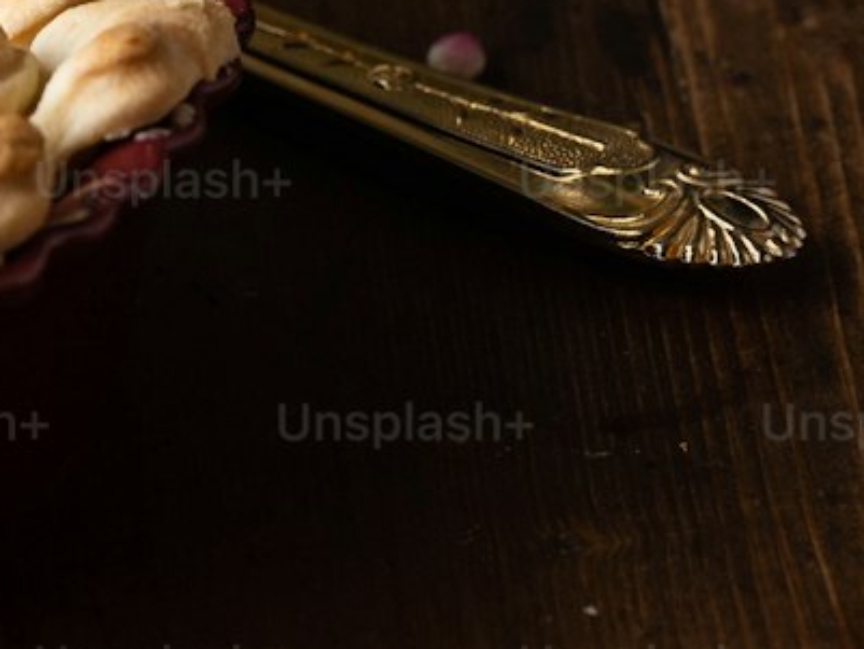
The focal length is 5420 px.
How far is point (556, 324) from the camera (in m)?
0.583
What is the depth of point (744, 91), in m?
0.622
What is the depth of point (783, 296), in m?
0.588
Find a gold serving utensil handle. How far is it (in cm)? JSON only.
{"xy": [535, 152], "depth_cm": 59.2}
